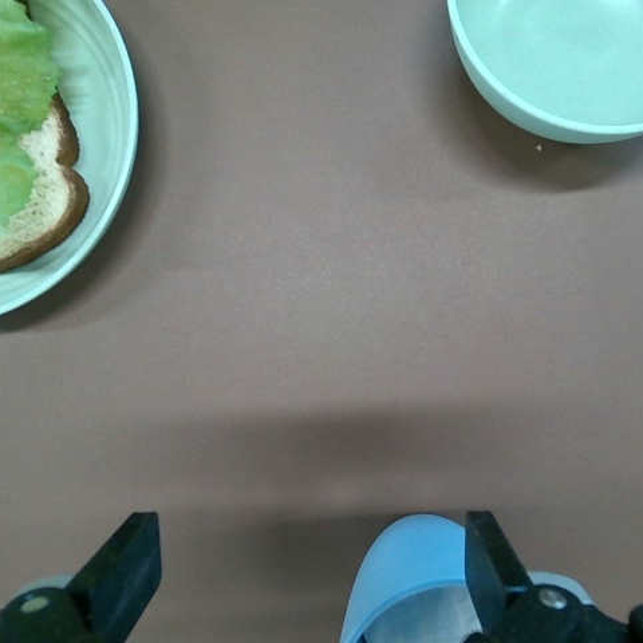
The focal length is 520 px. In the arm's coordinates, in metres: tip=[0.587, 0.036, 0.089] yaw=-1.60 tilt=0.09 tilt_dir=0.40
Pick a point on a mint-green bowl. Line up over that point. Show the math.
Mint-green bowl: pixel (575, 70)
Going straight down, the gripper lands at: (333, 450)
Error right in the picture ≈ 0.123 m
Error up in the picture ≈ 0.186 m
Picture right, in the arm's axes = (cos(yaw), sin(yaw)) = (cos(-1.60), sin(-1.60)) = (-0.029, -1.000)
Picture up, in the arm's axes = (-sin(yaw), cos(yaw)) = (1.000, -0.029)
Move = error right × picture right + error up × picture up = 0.123 × (-0.029, -1.000) + 0.186 × (1.000, -0.029) = (0.182, -0.128) m
Goal = tip + move = (0.587, 0.036) + (0.182, -0.128) = (0.769, -0.092) m
Distance to move = √(0.182² + (-0.128)²) = 0.223 m
Already lined up (within 0.02 m)? 0.223 ≥ 0.02, so no
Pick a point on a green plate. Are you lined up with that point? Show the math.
Green plate: pixel (90, 52)
Going straight down, the gripper lands at: (333, 450)
Error right in the picture ≈ -0.121 m
Error up in the picture ≈ 0.206 m
Picture right, in the arm's axes = (cos(yaw), sin(yaw)) = (cos(-1.60), sin(-1.60)) = (-0.029, -1.000)
Picture up, in the arm's axes = (-sin(yaw), cos(yaw)) = (1.000, -0.029)
Move = error right × picture right + error up × picture up = -0.121 × (-0.029, -1.000) + 0.206 × (1.000, -0.029) = (0.210, 0.115) m
Goal = tip + move = (0.587, 0.036) + (0.210, 0.115) = (0.797, 0.151) m
Distance to move = √(0.210² + 0.115²) = 0.239 m
Lined up (within 0.02 m)? 0.239 ≥ 0.02, so no
